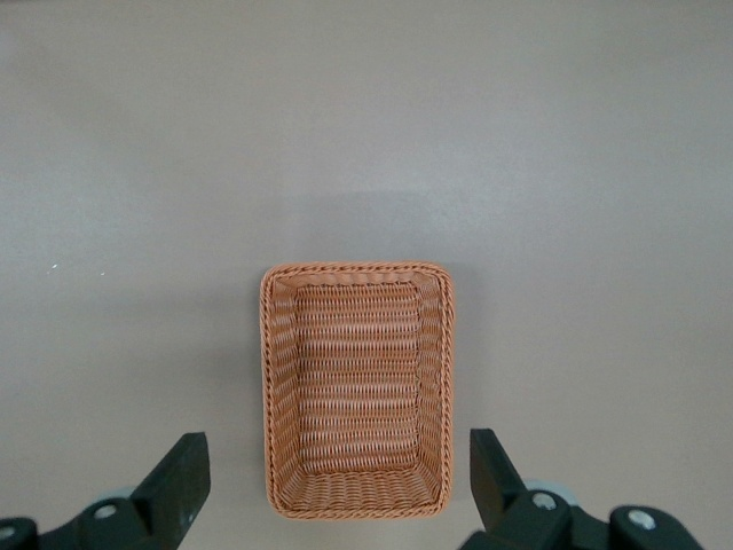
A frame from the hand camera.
- width of the basket (centimeters): 24.1
- sensor-to-basket distance (centimeters): 62.0
